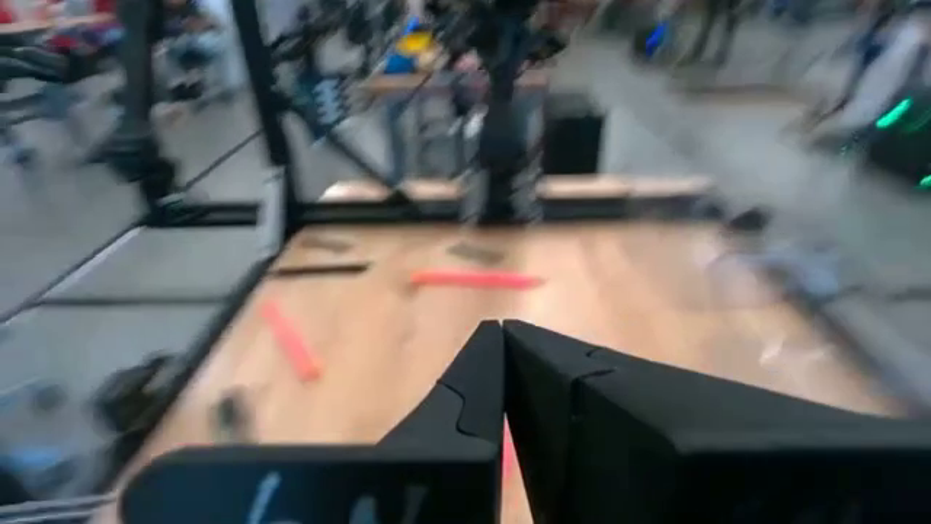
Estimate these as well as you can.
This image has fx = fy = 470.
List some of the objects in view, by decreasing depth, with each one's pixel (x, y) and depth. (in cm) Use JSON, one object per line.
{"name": "small black object", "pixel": [333, 245], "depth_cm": 75.4}
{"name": "small black object", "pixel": [754, 220], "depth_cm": 74.3}
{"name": "small black object", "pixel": [485, 256], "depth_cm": 71.1}
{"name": "red marker", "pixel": [458, 278], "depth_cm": 66.3}
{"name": "red marker", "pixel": [306, 366], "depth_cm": 51.8}
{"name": "small black object", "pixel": [232, 414], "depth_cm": 46.2}
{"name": "small black object", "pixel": [125, 402], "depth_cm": 42.9}

